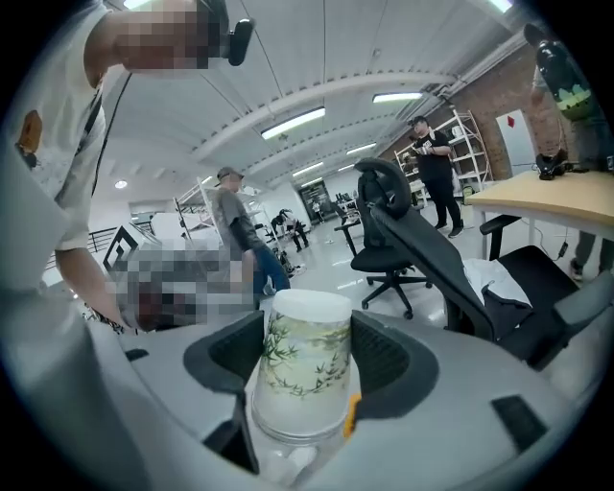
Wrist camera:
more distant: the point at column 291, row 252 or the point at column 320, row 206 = The point at column 320, row 206.
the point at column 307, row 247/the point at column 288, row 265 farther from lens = The point at column 307, row 247.
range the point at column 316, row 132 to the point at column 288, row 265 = 3.49 m.
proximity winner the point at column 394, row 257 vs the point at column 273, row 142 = The point at column 394, row 257.
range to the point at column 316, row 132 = 3.31 m.
